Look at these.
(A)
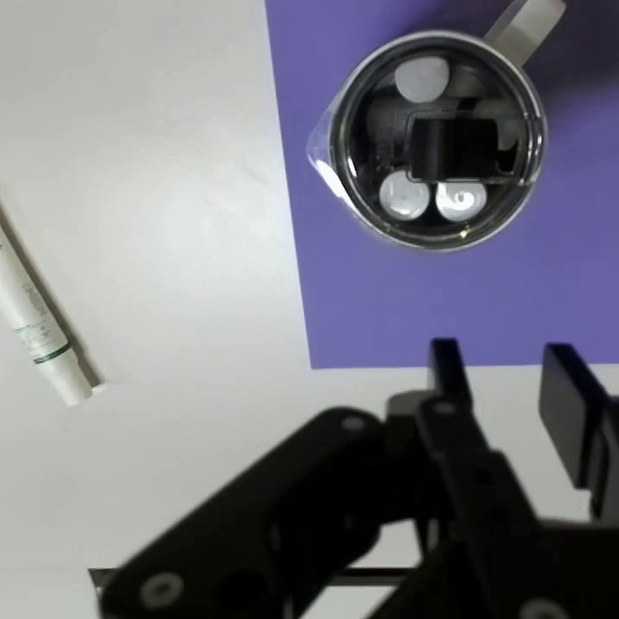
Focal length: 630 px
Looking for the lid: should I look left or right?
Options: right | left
right
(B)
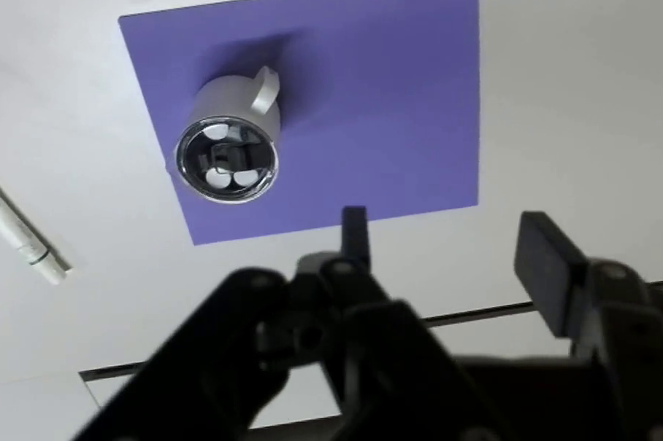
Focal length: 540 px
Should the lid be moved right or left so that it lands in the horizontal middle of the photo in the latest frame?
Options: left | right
right
